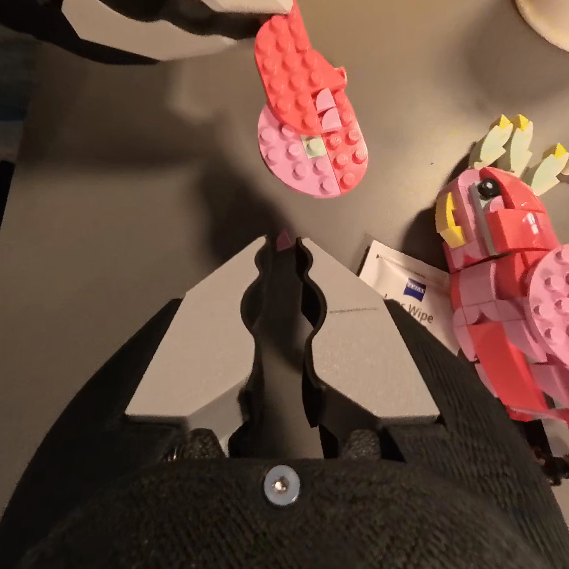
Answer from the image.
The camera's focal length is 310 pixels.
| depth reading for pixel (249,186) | 16.0 centimeters |
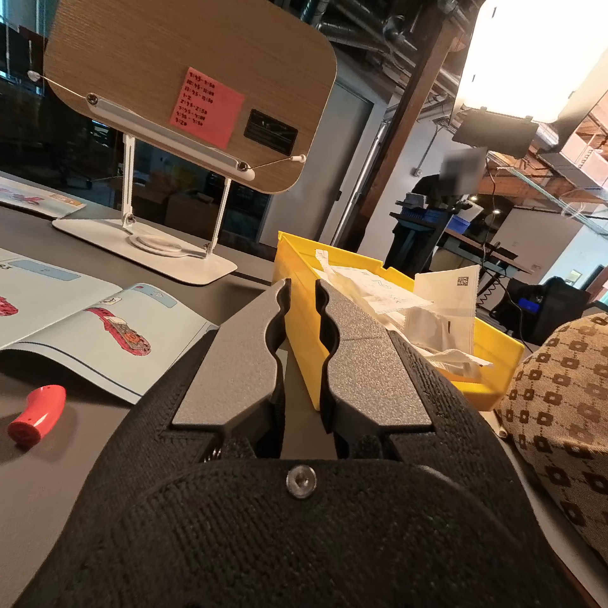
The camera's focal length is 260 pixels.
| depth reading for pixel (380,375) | 7.8 centimeters |
